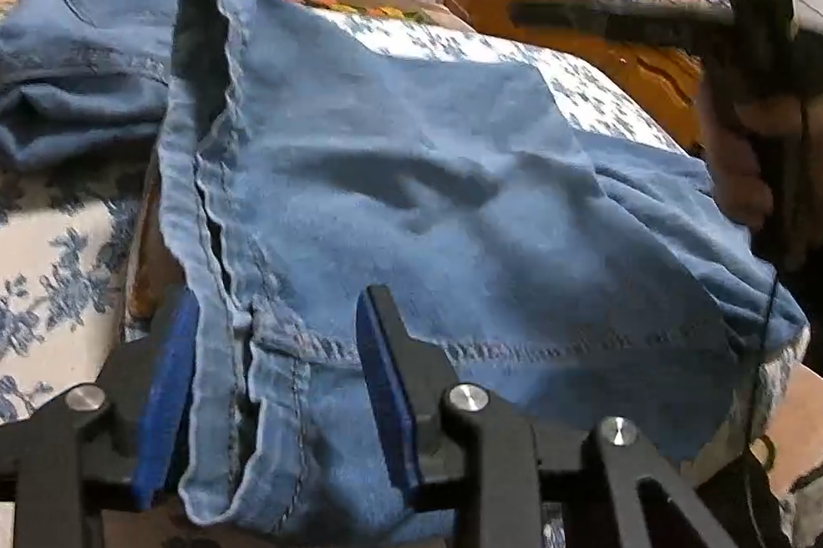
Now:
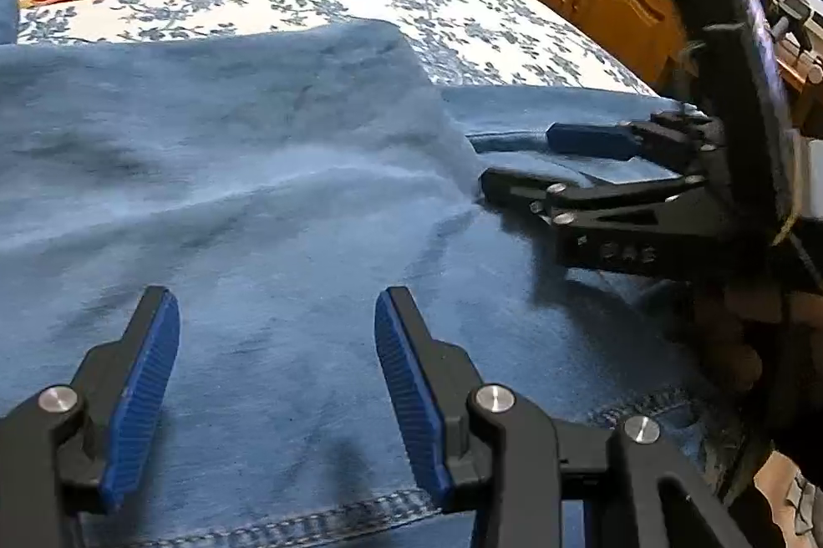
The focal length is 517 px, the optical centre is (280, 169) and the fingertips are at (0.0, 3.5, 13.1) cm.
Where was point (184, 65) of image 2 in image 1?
[410, 73]
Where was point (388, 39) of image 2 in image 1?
[537, 80]
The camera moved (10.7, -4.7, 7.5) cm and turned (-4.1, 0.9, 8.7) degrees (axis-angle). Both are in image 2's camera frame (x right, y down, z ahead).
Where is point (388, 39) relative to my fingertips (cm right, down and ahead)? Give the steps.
Match in image 1: (537, 80)
Lens distortion: too large to triangulate
Depth ≈ 25.7 cm
Right of the camera ≈ 5.5 cm
Down from the camera ≈ -6.7 cm
Offset = (right, down, depth) − fingertips = (5.5, -6.7, 25.7) − (0.0, 3.5, 13.1) = (5.5, -10.2, 12.6) cm
Would the fingertips close on that exact spot? no
